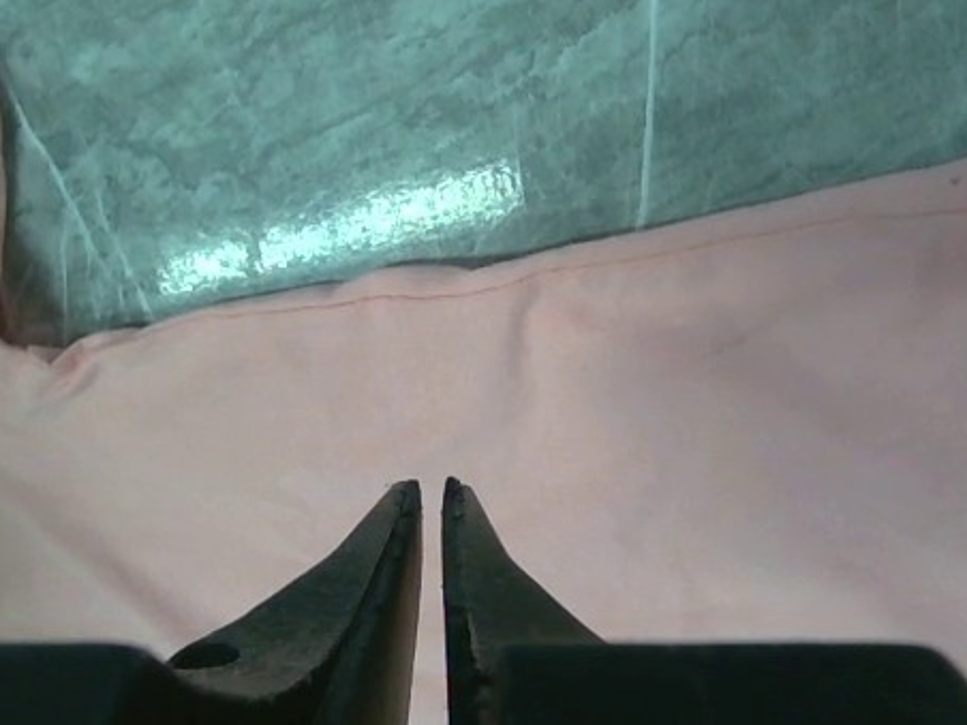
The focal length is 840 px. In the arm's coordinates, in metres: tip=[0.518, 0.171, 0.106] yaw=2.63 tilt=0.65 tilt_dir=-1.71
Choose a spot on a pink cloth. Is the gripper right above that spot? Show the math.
Pink cloth: at (820, 415)
Going straight down, the gripper lands at: (527, 384)
Error right in the image ≈ 0.075 m
Error up in the image ≈ -0.004 m
Image right, in the arm's axes = (cos(yaw), sin(yaw)) = (cos(2.63), sin(2.63)) = (-0.872, 0.490)
Image up, in the arm's axes = (-sin(yaw), cos(yaw)) = (-0.490, -0.872)
Move = error right × image right + error up × image up = 0.075 × (-0.872, 0.490) + (-0.004) × (-0.490, -0.872) = (-0.063, 0.040) m
Goal = tip + move = (0.518, 0.171) + (-0.063, 0.040) = (0.455, 0.211) m
Distance to move = √((-0.063)² + 0.040²) = 0.075 m
Lined up (within 0.02 m)? 0.075 ≥ 0.02, so no
